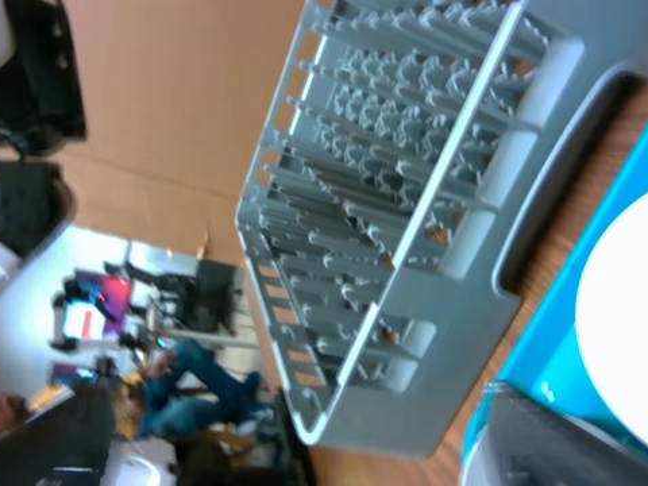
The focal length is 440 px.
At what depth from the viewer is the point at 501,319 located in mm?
313

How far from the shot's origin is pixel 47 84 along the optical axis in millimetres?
289

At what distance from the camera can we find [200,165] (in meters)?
0.851

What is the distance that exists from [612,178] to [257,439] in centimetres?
49.4

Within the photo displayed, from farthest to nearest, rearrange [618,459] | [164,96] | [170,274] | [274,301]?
[170,274]
[164,96]
[274,301]
[618,459]

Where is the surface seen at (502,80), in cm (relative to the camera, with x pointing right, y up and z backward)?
(10.1, 9.3, -25.4)

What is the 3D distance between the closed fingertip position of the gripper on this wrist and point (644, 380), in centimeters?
18.8

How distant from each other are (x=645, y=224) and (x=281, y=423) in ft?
1.581

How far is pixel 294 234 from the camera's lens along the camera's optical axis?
1.972 feet

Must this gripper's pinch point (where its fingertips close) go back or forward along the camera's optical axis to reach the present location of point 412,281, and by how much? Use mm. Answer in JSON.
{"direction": "forward", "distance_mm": 189}

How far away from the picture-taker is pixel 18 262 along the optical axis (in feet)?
1.136

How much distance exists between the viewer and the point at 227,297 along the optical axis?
4100mm

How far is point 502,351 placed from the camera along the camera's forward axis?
31.9cm

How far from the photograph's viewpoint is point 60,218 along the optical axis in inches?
13.93

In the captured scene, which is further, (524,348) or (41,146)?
(41,146)

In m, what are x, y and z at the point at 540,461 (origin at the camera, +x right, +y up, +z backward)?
(0.038, -0.038, -0.079)

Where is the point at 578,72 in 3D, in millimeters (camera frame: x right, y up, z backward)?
(142, 96, -252)

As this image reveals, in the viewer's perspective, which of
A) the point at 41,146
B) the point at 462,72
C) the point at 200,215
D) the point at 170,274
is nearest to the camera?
the point at 41,146

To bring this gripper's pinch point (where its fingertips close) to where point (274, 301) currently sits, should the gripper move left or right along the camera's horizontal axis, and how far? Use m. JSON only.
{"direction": "left", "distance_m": 0.054}

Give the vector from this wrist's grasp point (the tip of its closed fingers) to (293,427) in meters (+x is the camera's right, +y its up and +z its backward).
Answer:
(-0.034, -0.201, -0.464)

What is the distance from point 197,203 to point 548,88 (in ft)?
2.398

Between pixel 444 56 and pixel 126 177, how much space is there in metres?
0.630

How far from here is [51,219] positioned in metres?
0.349

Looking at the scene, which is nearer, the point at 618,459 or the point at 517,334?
the point at 618,459

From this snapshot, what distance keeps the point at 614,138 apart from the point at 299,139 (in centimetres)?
46.2

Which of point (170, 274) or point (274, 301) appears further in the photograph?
point (170, 274)
